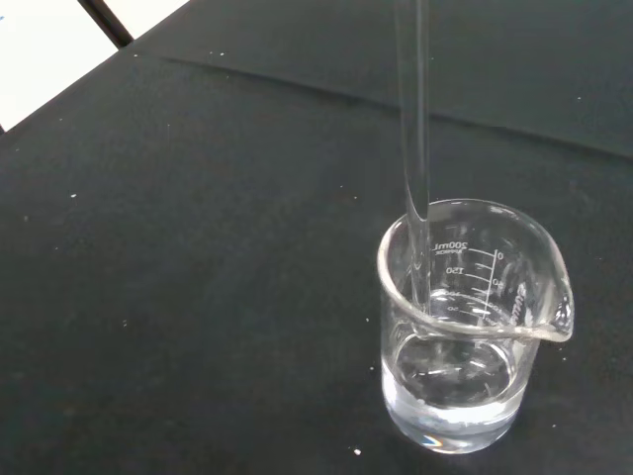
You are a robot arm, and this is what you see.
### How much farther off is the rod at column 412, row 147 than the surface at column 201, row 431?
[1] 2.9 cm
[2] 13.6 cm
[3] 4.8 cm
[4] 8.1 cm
2

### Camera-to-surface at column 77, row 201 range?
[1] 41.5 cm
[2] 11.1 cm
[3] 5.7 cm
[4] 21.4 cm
1

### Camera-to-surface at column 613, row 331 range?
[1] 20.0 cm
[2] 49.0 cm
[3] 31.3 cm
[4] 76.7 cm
3

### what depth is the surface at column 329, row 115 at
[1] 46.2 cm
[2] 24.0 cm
1

